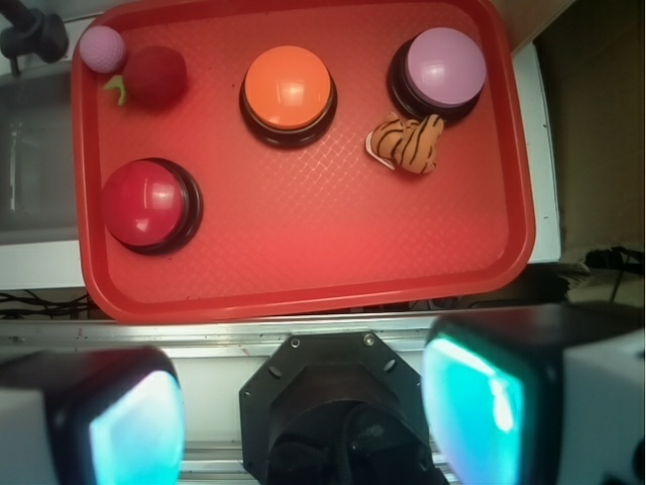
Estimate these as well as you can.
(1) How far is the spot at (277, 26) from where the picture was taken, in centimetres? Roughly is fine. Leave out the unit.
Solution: 32
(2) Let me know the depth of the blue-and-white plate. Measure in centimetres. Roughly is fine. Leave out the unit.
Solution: Not in the image.
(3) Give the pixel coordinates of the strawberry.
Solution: (155, 78)
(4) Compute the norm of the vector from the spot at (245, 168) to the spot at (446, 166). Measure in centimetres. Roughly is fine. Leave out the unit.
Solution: 20
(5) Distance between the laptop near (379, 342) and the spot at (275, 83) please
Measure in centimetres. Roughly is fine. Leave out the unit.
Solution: Not in this picture.
